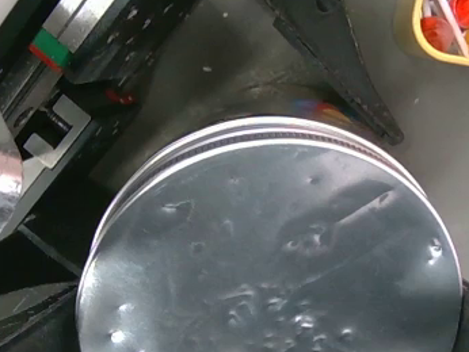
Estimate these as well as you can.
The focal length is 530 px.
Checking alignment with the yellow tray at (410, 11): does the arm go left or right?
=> right
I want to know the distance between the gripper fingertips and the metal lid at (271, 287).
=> 38 millimetres
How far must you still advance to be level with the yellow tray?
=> 63 millimetres
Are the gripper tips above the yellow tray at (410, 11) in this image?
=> no
